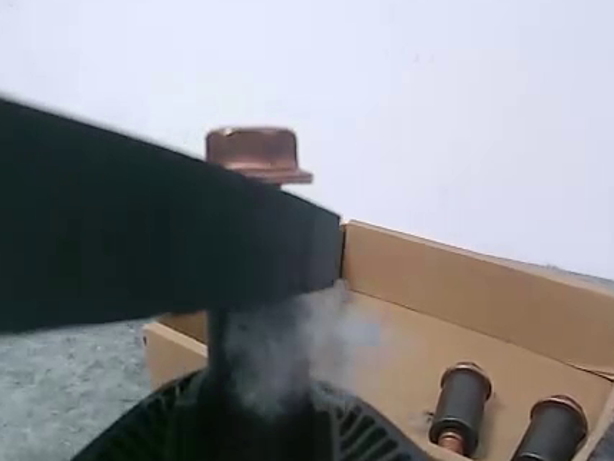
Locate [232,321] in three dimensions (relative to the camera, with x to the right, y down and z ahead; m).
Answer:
(-0.013, 0.016, 0.114)

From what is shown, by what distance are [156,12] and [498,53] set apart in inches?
10.49

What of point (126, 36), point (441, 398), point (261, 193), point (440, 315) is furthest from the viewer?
point (126, 36)

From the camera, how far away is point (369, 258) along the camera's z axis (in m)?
0.358

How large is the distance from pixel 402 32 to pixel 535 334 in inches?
8.51

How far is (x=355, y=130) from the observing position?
0.462m

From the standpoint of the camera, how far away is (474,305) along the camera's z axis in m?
0.331

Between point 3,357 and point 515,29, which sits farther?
point 515,29

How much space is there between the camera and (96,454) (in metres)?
0.096

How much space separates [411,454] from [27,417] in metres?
0.211

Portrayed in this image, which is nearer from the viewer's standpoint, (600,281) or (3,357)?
(3,357)

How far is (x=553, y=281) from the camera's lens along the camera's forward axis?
30.3 centimetres

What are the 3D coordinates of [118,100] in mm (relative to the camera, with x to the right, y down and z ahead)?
(-162, -111, 558)

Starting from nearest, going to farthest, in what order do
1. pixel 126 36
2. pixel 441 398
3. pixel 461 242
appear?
pixel 441 398 < pixel 461 242 < pixel 126 36

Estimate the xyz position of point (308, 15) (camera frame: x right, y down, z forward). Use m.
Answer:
(0.001, -0.149, 0.452)

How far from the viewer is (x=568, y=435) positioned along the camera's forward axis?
233mm

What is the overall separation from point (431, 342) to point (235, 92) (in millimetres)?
267

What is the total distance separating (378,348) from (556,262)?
172mm

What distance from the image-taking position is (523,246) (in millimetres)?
431

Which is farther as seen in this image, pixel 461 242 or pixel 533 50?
pixel 461 242

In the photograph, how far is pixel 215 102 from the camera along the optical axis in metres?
0.511

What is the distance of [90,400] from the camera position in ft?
0.893

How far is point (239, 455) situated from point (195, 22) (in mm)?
435
